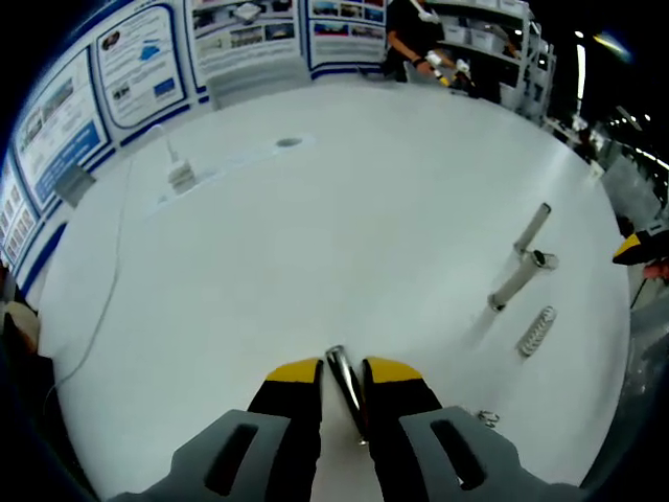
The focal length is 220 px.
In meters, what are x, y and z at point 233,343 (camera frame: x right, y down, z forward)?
(-0.069, 0.057, 0.126)

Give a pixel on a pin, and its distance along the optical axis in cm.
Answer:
(347, 391), 10.6 cm

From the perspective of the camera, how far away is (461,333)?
0.126 meters

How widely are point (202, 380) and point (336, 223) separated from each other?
162 mm

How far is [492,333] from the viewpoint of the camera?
0.404ft

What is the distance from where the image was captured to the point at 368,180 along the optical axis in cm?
23.3

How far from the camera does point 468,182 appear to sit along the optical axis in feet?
0.780

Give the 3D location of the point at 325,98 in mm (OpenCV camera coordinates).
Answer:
(-36, -451, 523)

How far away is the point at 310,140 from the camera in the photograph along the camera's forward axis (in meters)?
0.309

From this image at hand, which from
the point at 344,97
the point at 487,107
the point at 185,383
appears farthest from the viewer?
the point at 487,107

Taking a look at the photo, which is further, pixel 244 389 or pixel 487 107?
pixel 487 107

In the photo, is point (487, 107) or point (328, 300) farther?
point (487, 107)

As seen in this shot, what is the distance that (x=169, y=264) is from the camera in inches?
6.60

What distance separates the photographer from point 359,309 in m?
0.142

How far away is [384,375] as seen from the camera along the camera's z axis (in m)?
0.083

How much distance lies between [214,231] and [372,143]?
0.247 meters

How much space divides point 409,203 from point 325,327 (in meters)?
0.145

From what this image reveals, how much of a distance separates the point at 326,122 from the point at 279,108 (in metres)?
0.221
